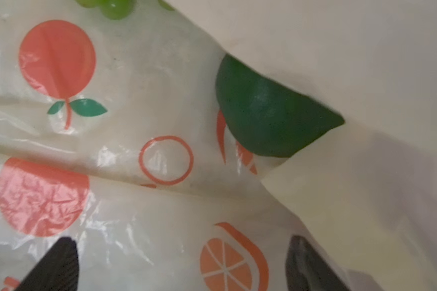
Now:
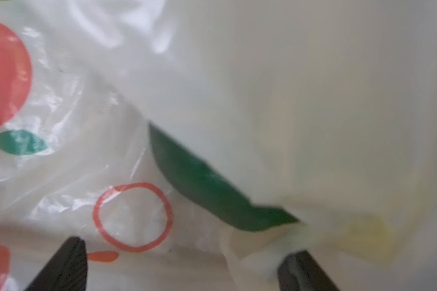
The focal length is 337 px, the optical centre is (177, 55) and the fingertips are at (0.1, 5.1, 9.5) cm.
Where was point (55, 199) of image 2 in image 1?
[112, 147]
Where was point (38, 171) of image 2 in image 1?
[100, 128]
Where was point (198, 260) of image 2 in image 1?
[210, 191]
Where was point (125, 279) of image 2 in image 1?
[161, 203]
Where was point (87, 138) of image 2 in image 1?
[134, 105]
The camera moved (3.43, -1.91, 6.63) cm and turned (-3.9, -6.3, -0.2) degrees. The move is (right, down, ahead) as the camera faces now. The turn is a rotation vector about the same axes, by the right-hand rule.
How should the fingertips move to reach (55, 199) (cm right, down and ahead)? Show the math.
Match in image 1: (112, 147)
Lens distortion: small
With the camera's turn undone = (112, 147) rotated by (3.9, 6.3, 0.2) degrees = (150, 121)
Disparity in x = 150 - 55 = 95 px
Pixels from centre = 150 - 177 = -27 px
Depth = (focal length * move right - pixels from centre * move ahead) / disparity = (337 * 3.43 - (-27) * 6.63) / 95 = (1155.91 - (-179.01)) / 95 = 1334.92 / 95 = 14.1 cm
Right of the camera: about -5.1 cm
Down from the camera: about 5.6 cm
From the fingertips = (right, down, depth) - fingertips = (-5.1, 5.6, 14.1) - (0.1, 5.1, 9.5) = (-5.2, 0.5, 4.6) cm
Between the fingers? no
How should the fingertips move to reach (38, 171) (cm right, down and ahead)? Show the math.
Match in image 1: (100, 128)
Lens distortion: small
With the camera's turn undone = (100, 128) rotated by (3.9, 6.3, 0.2) degrees = (139, 103)
Disparity in x = 139 - 38 = 101 px
Pixels from centre = 139 - 177 = -38 px
Depth = (focal length * move right - pixels from centre * move ahead) / disparity = (337 * 3.43 - (-38) * 6.63) / 101 = (1155.91 - (-251.94)) / 101 = 1407.85 / 101 = 13.9 cm
Right of the camera: about -5.8 cm
Down from the camera: about 4.5 cm
From the fingertips = (right, down, depth) - fingertips = (-5.8, 4.5, 13.9) - (0.1, 5.1, 9.5) = (-5.9, -0.6, 4.4) cm
Between the fingers? no
